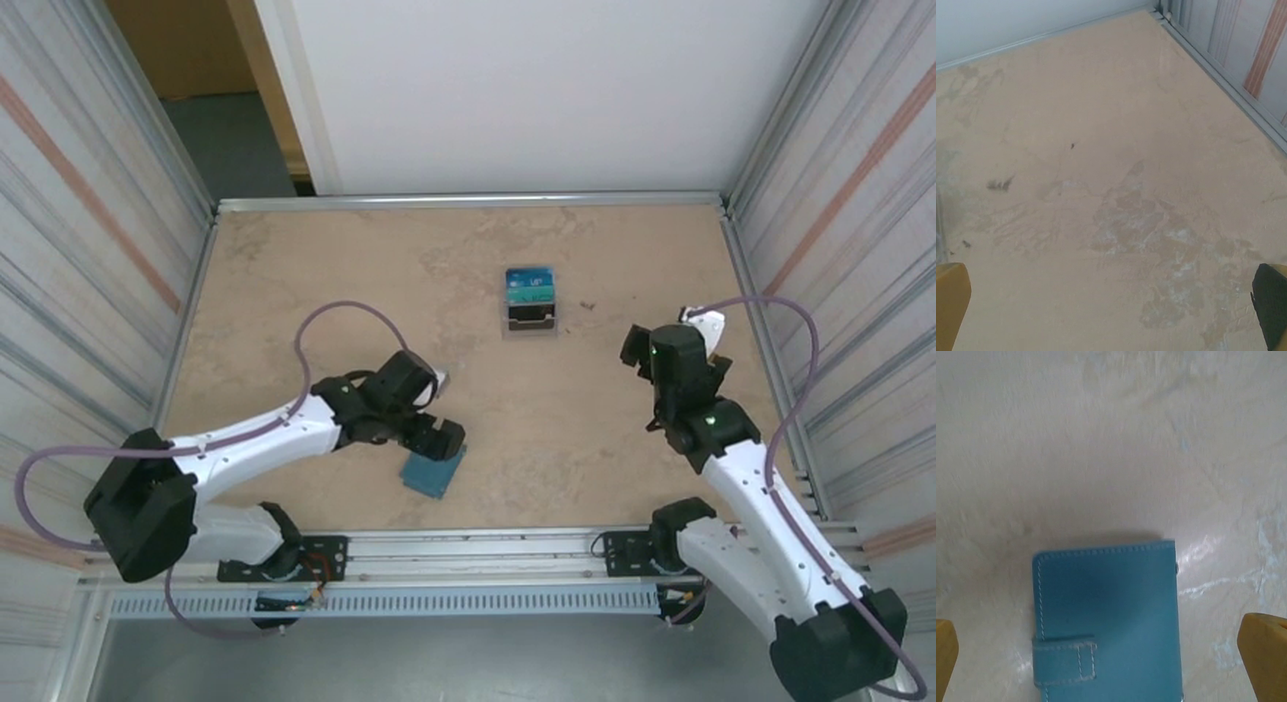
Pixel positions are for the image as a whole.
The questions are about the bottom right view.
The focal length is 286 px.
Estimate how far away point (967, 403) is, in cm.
14.1
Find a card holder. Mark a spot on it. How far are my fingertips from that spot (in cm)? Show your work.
Where the fingertips would meet: pixel (1094, 628), depth ≈ 9.4 cm
Card holder: pixel (1109, 607), depth ≈ 13.7 cm
Ahead = object depth − fingertip depth = 13.7 − 9.4 = 4.3 cm
Right of the fingertips ≈ 0.8 cm
Down from the fingertips ≈ 0.5 cm
Total distance = √(ahead² + right² + down²) = √(4.3² + 0.8² + 0.5²) = 4.4 cm
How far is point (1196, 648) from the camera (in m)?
0.17
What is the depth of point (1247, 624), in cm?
8.8
